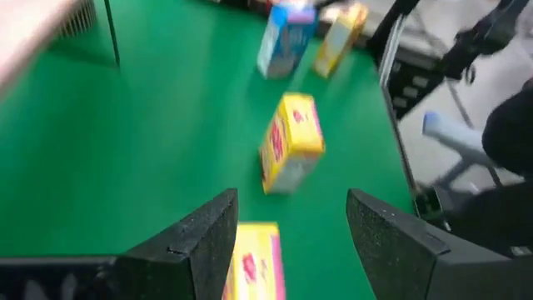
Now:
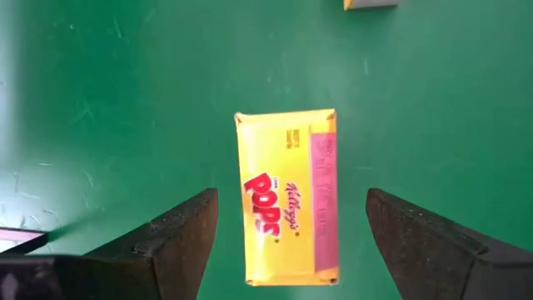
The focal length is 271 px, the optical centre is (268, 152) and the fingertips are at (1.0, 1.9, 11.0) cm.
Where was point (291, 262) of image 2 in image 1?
out of view
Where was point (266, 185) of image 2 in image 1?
[250, 259]
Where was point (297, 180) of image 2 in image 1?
[265, 258]
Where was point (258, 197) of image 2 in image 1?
[247, 265]
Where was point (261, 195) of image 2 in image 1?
[248, 264]
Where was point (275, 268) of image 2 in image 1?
out of view
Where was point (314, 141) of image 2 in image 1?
[272, 239]
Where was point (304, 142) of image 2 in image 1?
[267, 239]
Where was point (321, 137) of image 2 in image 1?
[274, 238]
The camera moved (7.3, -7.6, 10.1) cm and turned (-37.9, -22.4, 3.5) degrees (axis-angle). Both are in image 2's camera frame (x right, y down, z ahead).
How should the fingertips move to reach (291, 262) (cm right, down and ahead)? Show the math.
Match in image 1: out of view, so can't triangulate
Depth by eye ≈ 10.6 cm
Right of the camera = (x - centre x) × depth / focal length = (291 - 268) × 10.6 / 271 = 0.9 cm
Down from the camera = (y - centre y) × depth / focal length = (262 - 152) × 10.6 / 271 = 4.3 cm
Offset = (right, down, depth) - fingertips = (0.9, 4.3, 10.6) - (1.0, 1.9, 11.0) = (-0.1, 2.4, -0.4) cm
Between the fingers? no
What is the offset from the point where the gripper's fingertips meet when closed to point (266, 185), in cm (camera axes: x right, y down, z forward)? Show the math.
Match in image 1: (250, 259)
Lens distortion: small
Without the rotation = (250, 259) rotated by (37.9, 22.4, -3.5) degrees = (363, 68)
Parallax in y = 68 - 185 = -117 px
Pixels from centre = 68 - 152 = -84 px
Depth = (focal length × move down - pixels from centre × move ahead) / parallax = (271 × (-7.6) - (-84) × 10.1) / (-117) = (-2059.6 - (-848.4)) / (-117) = -1211.2 / (-117) = 10.4 cm
Right of the camera = (x - centre x) × depth / focal length = (266 - 268) × 10.4 / 271 = -0.1 cm
Down from the camera = (y - centre y) × depth / focal length = (185 - 152) × 10.4 / 271 = 1.3 cm
Offset = (right, down, depth) - fingertips = (-0.1, 1.3, 10.4) - (1.0, 1.9, 11.0) = (-1.1, -0.6, -0.6) cm
Between the fingers? yes
